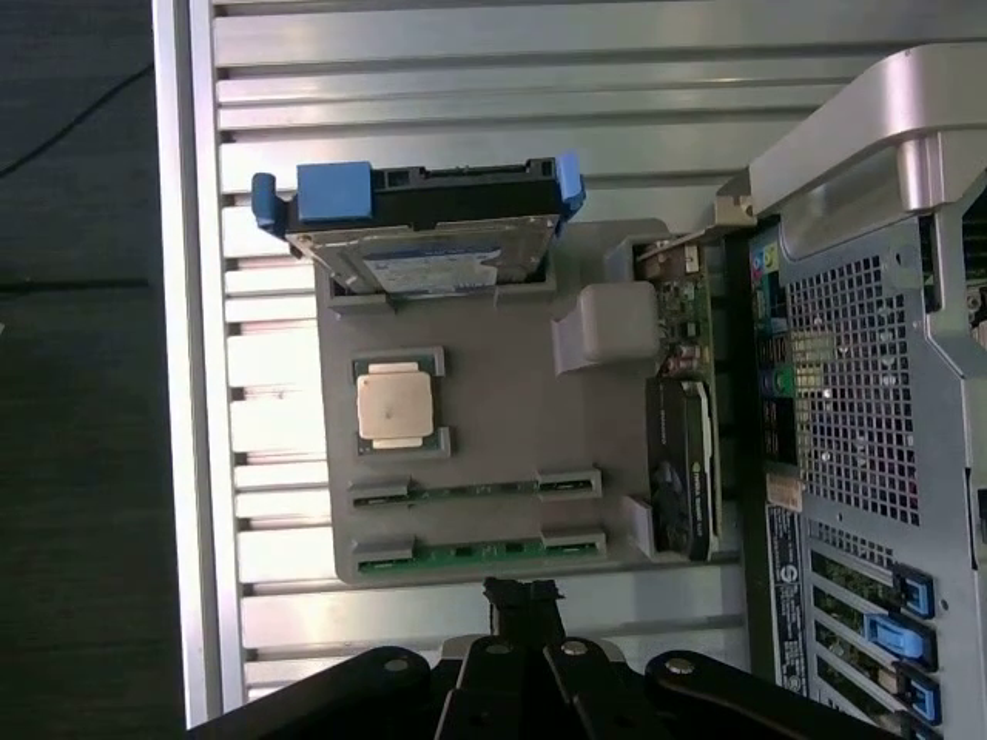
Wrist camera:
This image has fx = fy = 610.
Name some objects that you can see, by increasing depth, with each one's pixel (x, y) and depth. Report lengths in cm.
- silver computer case: [879, 199], 24.5 cm
- green RAM stick: [474, 554], 34.9 cm

